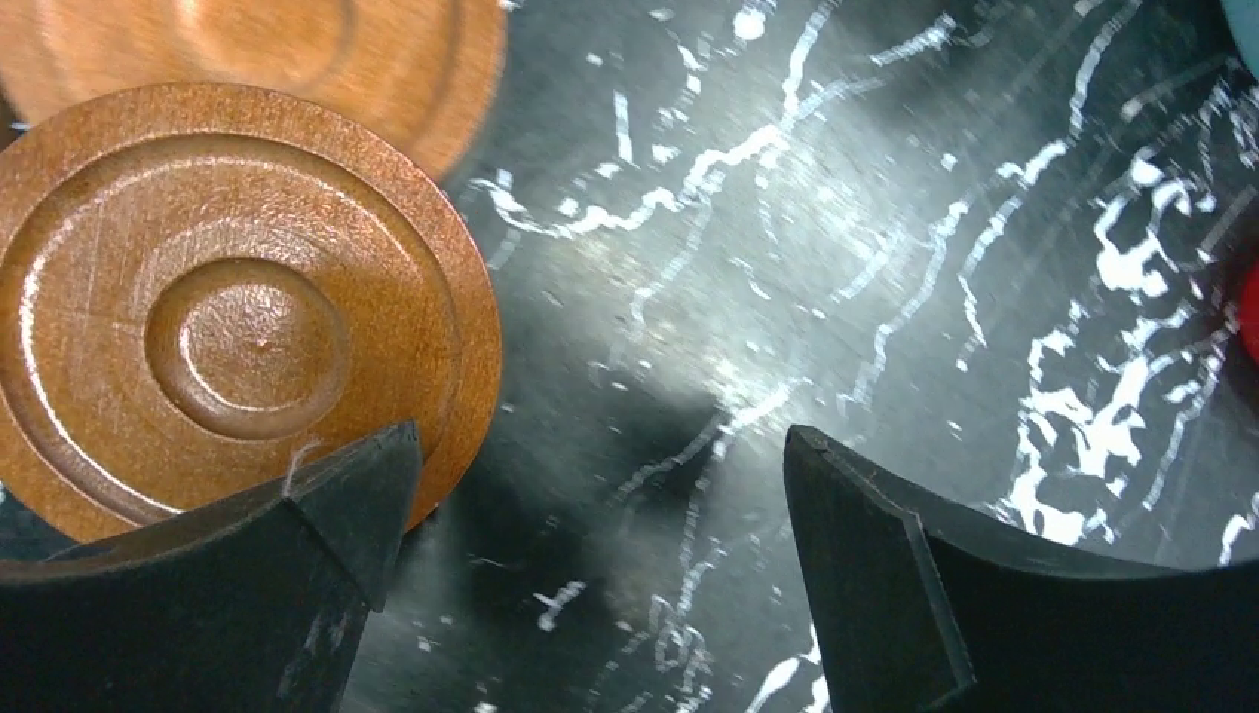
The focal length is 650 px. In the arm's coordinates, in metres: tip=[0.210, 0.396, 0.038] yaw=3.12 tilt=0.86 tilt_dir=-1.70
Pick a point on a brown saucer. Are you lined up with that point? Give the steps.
Brown saucer: at (251, 312)
Going straight down, the gripper lands at: (589, 427)
Offset right in the picture ≈ -0.078 m
Offset up in the picture ≈ 0.029 m
Picture right, in the arm's axes = (cos(yaw), sin(yaw)) = (cos(3.12), sin(3.12)) = (-1.000, 0.022)
Picture up, in the arm's axes = (-sin(yaw), cos(yaw)) = (-0.022, -1.000)
Move = offset right × picture right + offset up × picture up = -0.078 × (-1.000, 0.022) + 0.029 × (-0.022, -1.000) = (0.077, -0.031) m
Goal = tip + move = (0.210, 0.396) + (0.077, -0.031) = (0.287, 0.365) m
Length of the move = √(0.077² + (-0.031)²) = 0.083 m
Lined up (within 0.02 m)? 0.083 ≥ 0.02, so no
